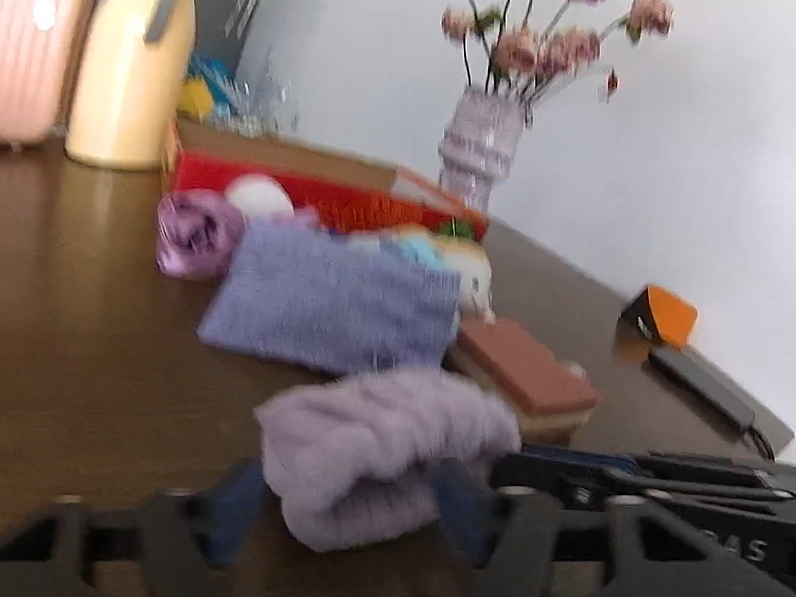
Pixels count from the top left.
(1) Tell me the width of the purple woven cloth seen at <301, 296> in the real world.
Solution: approx. 0.076 m
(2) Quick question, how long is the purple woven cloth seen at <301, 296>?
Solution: approx. 0.137 m
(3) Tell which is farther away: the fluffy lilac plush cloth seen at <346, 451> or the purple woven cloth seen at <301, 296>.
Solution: the purple woven cloth
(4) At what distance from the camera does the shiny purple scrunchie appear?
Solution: approx. 0.345 m
